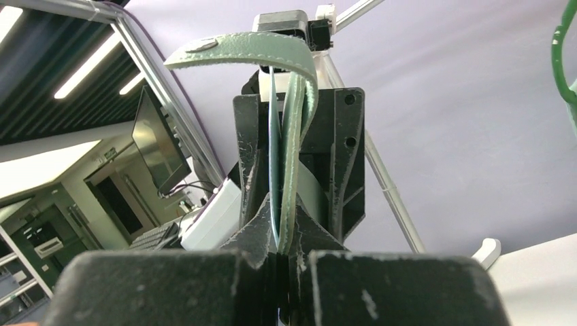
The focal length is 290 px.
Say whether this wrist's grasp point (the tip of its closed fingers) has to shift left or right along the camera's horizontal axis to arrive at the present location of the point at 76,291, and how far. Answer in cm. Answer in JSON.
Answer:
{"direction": "left", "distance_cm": 2.1}

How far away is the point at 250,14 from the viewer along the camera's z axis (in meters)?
0.631

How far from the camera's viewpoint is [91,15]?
66.7 cm

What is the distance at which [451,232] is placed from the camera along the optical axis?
0.657 m

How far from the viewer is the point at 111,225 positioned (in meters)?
4.837

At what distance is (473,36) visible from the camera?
535mm

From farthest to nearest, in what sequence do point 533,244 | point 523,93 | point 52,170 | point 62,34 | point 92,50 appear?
point 52,170 → point 92,50 → point 62,34 → point 533,244 → point 523,93

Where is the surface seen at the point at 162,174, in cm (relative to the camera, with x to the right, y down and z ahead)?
(-32.6, 2.8, 76.6)

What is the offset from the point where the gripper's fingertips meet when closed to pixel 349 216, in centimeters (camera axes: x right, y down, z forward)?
(4.8, 2.2, 7.0)

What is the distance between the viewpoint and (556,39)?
0.272 metres

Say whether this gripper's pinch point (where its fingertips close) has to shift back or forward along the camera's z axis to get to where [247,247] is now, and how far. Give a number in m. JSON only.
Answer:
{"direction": "back", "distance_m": 0.070}

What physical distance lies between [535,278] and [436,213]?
0.197m

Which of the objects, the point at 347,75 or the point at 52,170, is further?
the point at 52,170

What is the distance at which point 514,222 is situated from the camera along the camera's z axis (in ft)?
1.997

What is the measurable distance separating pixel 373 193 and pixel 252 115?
0.529 metres

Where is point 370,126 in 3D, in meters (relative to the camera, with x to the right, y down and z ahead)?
(0.182, -0.082, 0.642)

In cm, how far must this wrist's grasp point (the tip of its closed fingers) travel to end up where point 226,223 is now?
28.7

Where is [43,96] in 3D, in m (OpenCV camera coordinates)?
(-2.477, -0.694, 2.968)

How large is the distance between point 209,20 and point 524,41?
2.047ft

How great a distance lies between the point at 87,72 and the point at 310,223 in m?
3.700

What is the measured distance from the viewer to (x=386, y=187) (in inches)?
20.38

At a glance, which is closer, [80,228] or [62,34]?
[62,34]

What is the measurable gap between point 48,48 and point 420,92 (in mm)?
3036

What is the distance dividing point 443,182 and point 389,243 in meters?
0.195

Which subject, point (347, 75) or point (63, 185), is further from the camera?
point (63, 185)

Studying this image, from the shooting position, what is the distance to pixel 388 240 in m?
0.709

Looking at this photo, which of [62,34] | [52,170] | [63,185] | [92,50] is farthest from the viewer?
[63,185]
